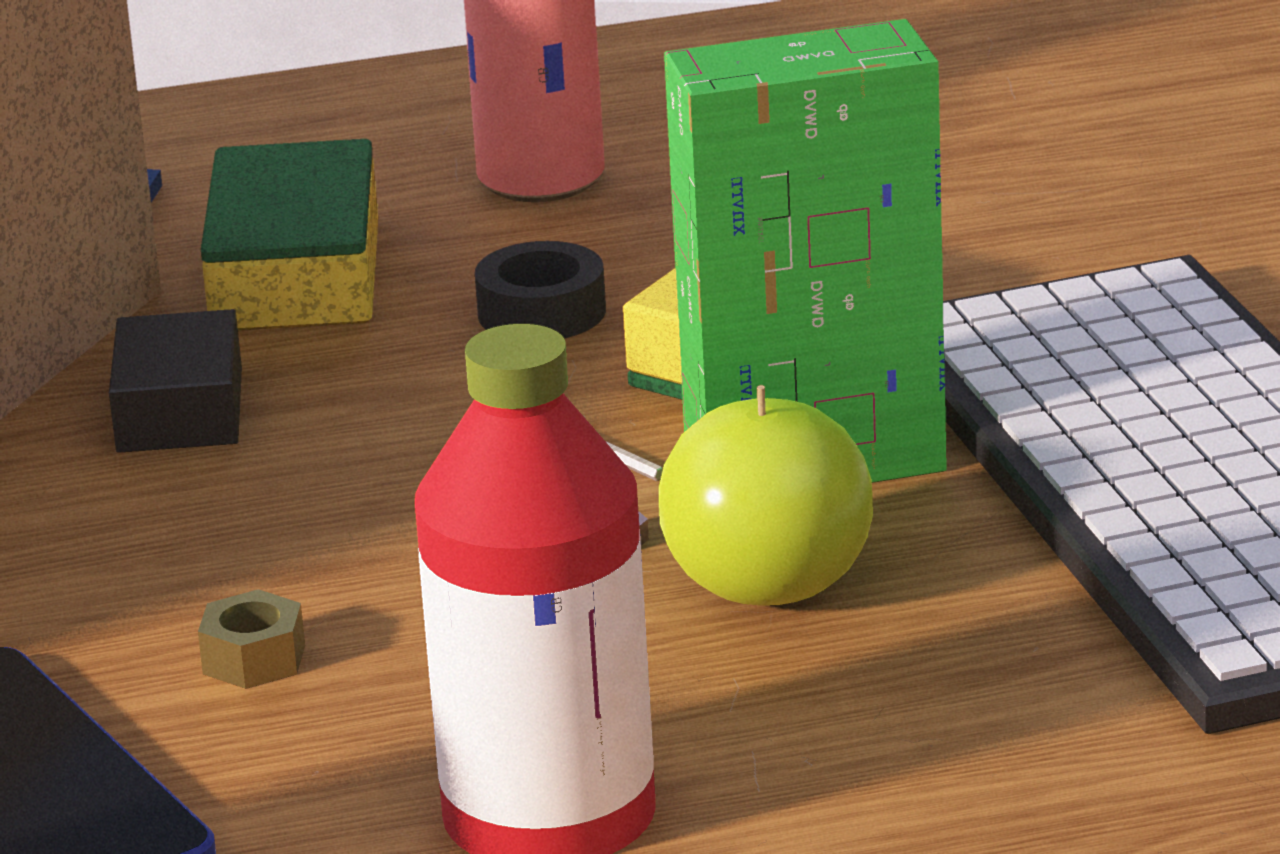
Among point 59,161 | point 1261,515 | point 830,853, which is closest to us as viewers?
point 830,853

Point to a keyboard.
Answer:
(1141, 461)

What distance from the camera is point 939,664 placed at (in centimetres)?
139.9

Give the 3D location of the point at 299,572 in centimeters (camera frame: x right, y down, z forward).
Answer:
(-11.9, 5.1, 147.5)

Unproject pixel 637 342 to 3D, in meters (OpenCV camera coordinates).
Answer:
(-0.001, -0.031, 1.574)

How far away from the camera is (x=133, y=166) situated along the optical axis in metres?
1.644

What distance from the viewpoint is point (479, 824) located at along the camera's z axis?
1305 millimetres

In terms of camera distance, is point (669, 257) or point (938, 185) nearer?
point (938, 185)

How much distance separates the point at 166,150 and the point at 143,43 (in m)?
1.145

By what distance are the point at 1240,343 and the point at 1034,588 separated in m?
0.168

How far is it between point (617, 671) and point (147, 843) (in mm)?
159

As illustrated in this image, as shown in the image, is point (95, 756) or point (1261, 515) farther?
point (1261, 515)

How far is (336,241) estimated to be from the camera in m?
1.627

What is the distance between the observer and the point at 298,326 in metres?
1.644

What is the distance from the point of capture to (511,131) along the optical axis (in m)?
1.717

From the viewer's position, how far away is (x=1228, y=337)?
155.9cm

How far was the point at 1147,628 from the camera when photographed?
1387 millimetres

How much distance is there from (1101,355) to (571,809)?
1.148 ft
